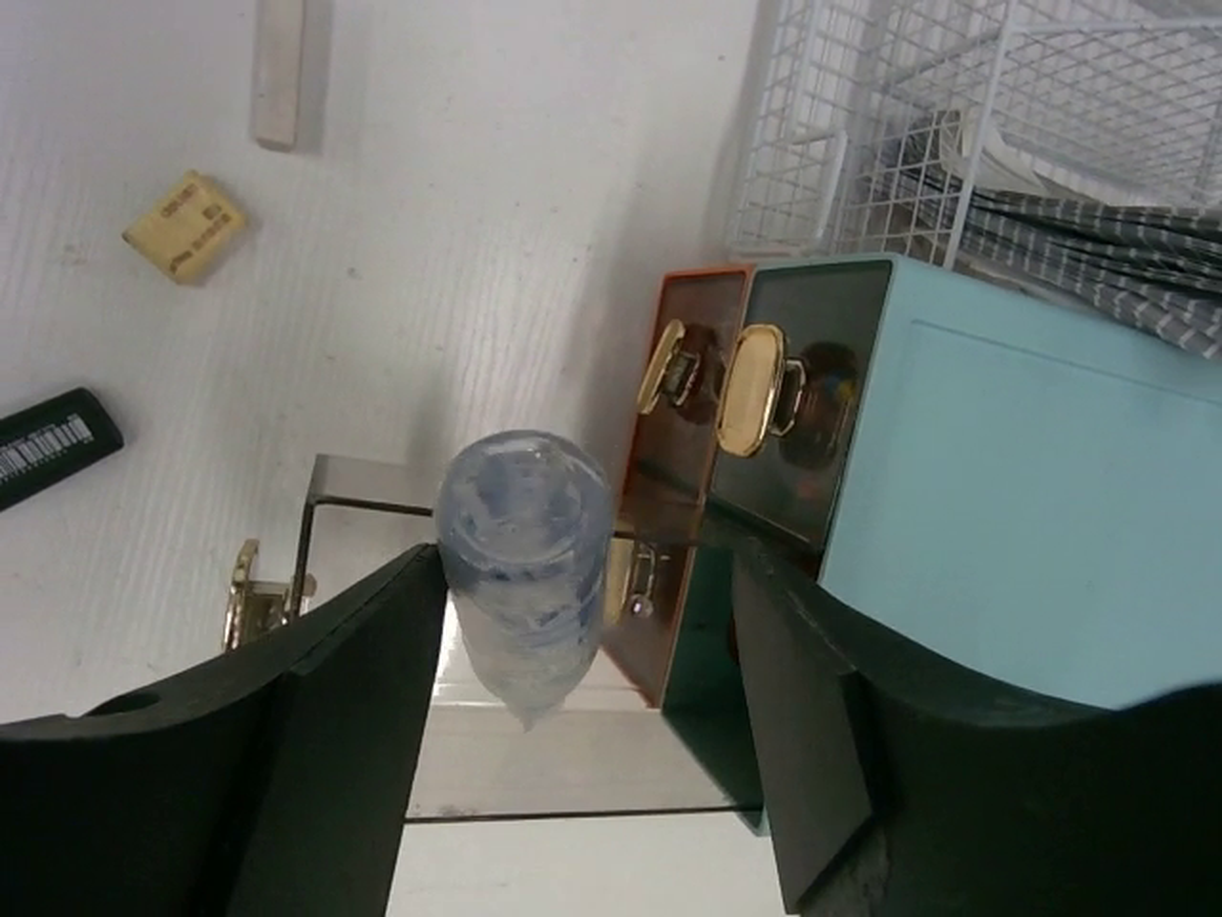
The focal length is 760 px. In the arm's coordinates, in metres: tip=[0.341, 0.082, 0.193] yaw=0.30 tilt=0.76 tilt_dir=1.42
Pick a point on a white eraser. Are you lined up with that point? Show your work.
White eraser: pixel (277, 56)
Going straight down, the gripper lands at: (565, 542)
Offset right in the picture: about -0.048 m
Offset up in the picture: about 0.131 m
Picture right, in the arm's axes = (cos(yaw), sin(yaw)) = (cos(0.30), sin(0.30)) = (0.955, 0.296)
Picture up, in the arm's axes = (-sin(yaw), cos(yaw)) = (-0.296, 0.955)
Move = offset right * picture right + offset up * picture up = -0.048 * (0.955, 0.296) + 0.131 * (-0.296, 0.955) = (-0.085, 0.111) m
Goal = tip + move = (0.341, 0.082) + (-0.085, 0.111) = (0.256, 0.193) m
Length of the move = sqrt((-0.085)^2 + 0.111^2) = 0.140 m
Lined up (within 0.02 m)? 0.140 >= 0.02, so no
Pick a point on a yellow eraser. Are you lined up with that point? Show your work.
Yellow eraser: pixel (193, 220)
Going straight down, the gripper lands at: (565, 542)
Offset right in the picture: about -0.078 m
Offset up in the picture: about 0.080 m
Picture right, in the arm's axes = (cos(yaw), sin(yaw)) = (cos(0.30), sin(0.30)) = (0.955, 0.296)
Picture up, in the arm's axes = (-sin(yaw), cos(yaw)) = (-0.296, 0.955)
Move = offset right * picture right + offset up * picture up = -0.078 * (0.955, 0.296) + 0.080 * (-0.296, 0.955) = (-0.098, 0.053) m
Goal = tip + move = (0.341, 0.082) + (-0.098, 0.053) = (0.243, 0.135) m
Length of the move = sqrt((-0.098)^2 + 0.053^2) = 0.111 m
Lined up (within 0.02 m)? 0.111 >= 0.02, so no
